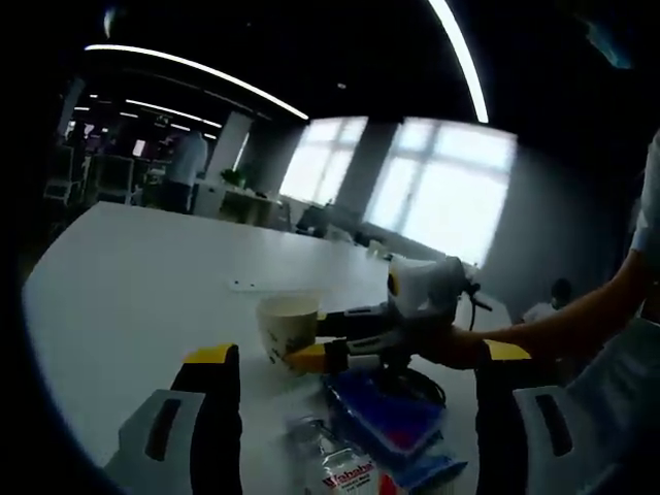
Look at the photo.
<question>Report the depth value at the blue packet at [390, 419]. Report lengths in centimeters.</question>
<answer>About 17.1 centimeters</answer>
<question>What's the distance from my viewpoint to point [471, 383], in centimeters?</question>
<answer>About 31.5 centimeters</answer>
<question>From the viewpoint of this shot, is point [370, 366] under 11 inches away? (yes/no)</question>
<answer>Yes</answer>
